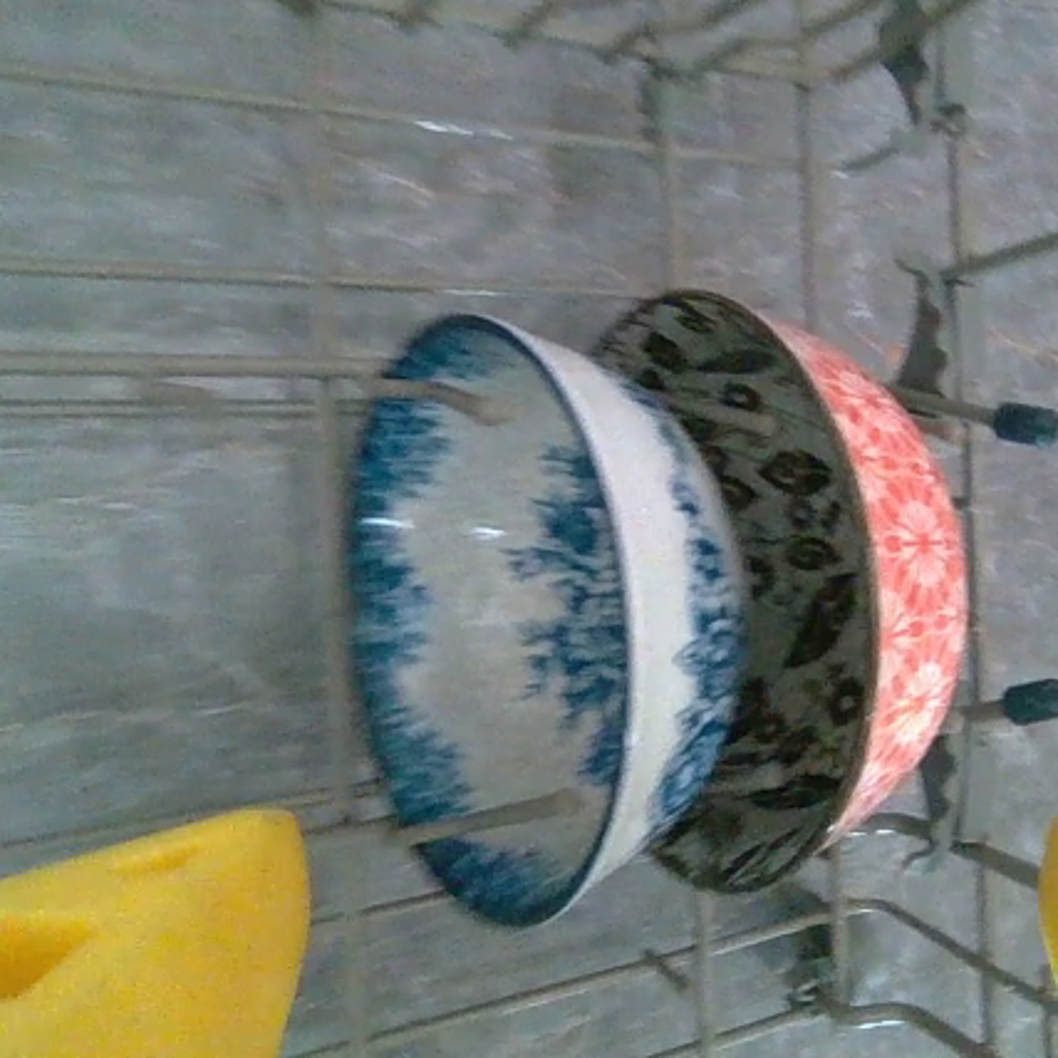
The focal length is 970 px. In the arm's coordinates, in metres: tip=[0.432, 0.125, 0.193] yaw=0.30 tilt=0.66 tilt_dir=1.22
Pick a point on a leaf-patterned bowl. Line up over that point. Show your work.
Leaf-patterned bowl: pixel (543, 558)
Going straight down, the gripper lands at: (402, 672)
Error right in the picture ≈ 0.032 m
Error up in the picture ≈ 0.027 m
Picture right, in the arm's axes = (cos(yaw), sin(yaw)) = (cos(0.30), sin(0.30)) = (0.955, 0.296)
Picture up, in the arm's axes = (-sin(yaw), cos(yaw)) = (-0.296, 0.955)
Move = error right · picture right + error up · picture up = 0.032 · (0.955, 0.296) + 0.027 · (-0.296, 0.955) = (0.023, 0.035) m
Goal = tip + move = (0.432, 0.125) + (0.023, 0.035) = (0.455, 0.160) m
Length of the move = √(0.023² + 0.035²) = 0.042 m
Lined up before moving (within 0.02 m)? 0.042 ≥ 0.02, so no
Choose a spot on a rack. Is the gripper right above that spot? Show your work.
Rack: pixel (85, 380)
Going straight down, the gripper lands at: (402, 672)
Error right in the picture ≈ -0.070 m
Error up in the picture ≈ 0.070 m
Picture right, in the arm's axes = (cos(yaw), sin(yaw)) = (cos(0.30), sin(0.30)) = (0.955, 0.296)
Picture up, in the arm's axes = (-sin(yaw), cos(yaw)) = (-0.296, 0.955)
Move = error right · picture right + error up · picture up = -0.070 · (0.955, 0.296) + 0.070 · (-0.296, 0.955) = (-0.088, 0.046) m
Goal = tip + move = (0.432, 0.125) + (-0.088, 0.046) = (0.344, 0.171) m
Length of the move = √((-0.088)² + 0.046²) = 0.099 m
Lined up (within 0.02 m)? 0.099 ≥ 0.02, so no
